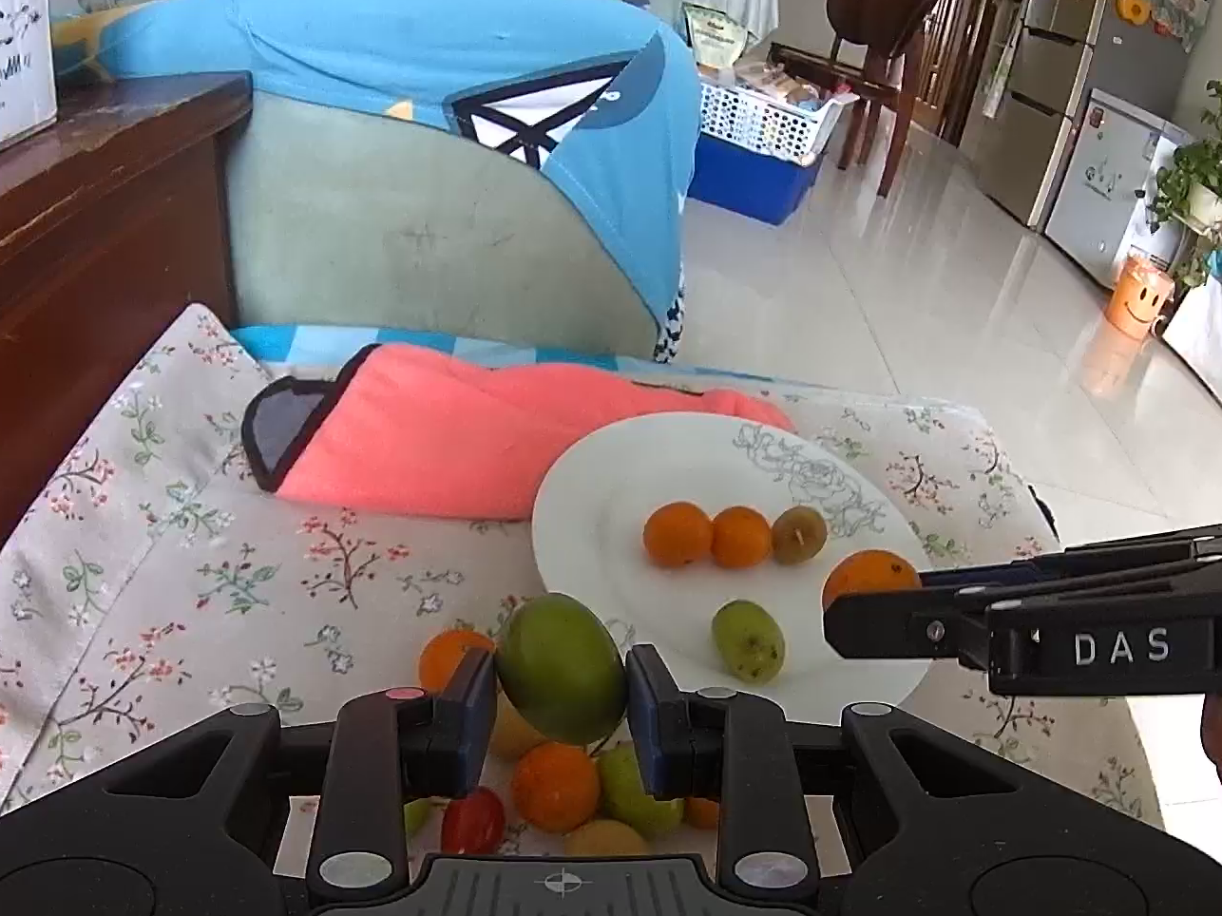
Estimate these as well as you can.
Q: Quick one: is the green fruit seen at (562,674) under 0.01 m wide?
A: no
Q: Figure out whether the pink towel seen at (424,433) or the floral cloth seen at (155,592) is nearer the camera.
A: the floral cloth
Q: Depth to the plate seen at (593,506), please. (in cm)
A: 34.5 cm
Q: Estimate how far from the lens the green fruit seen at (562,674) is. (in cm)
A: 14.3 cm
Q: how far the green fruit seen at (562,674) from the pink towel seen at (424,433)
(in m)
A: 0.226 m
